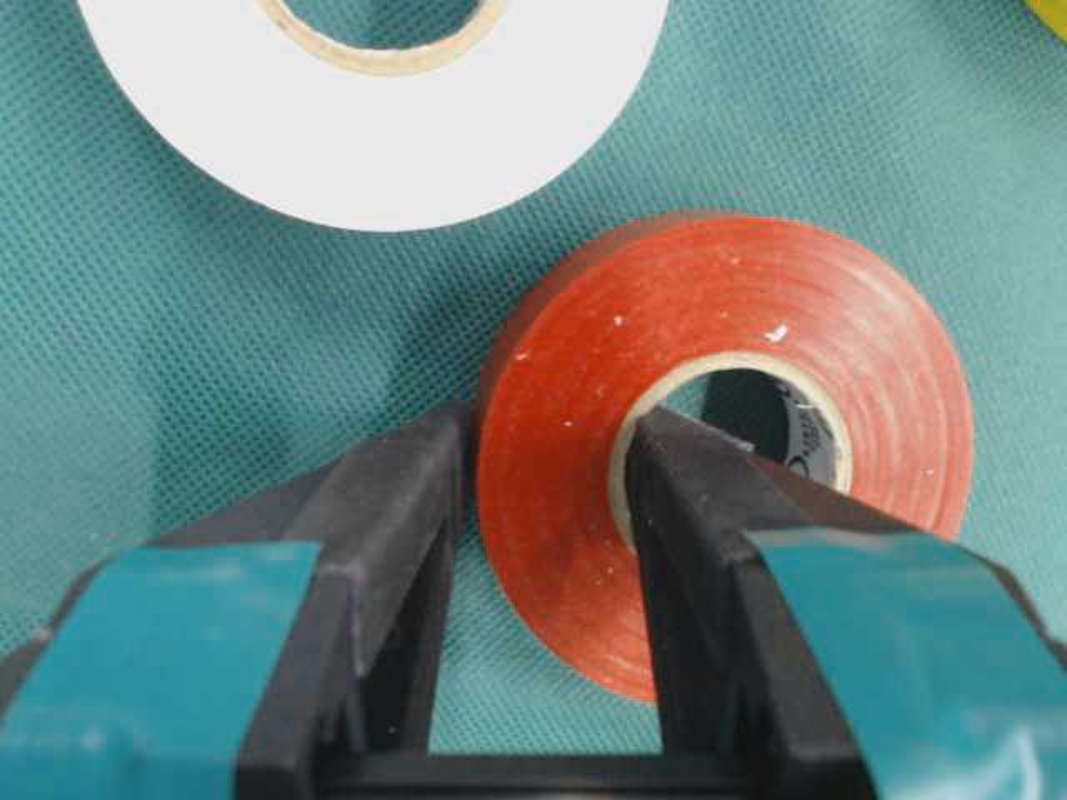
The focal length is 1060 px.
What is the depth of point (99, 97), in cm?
14.1
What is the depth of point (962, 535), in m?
0.185
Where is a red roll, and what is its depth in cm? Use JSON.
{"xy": [664, 300], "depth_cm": 13.7}
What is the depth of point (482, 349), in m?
0.161
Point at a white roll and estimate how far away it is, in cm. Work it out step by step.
Position in the image: (479, 115)
Endpoints: (144, 115), (616, 115)
Span in pixels = 616 - 144 = 472 px
Real span ≈ 5.9 cm
Distance from the camera = focal length × real span / span in pixels = 1060 × 5.9 / 472 = 13.2 cm
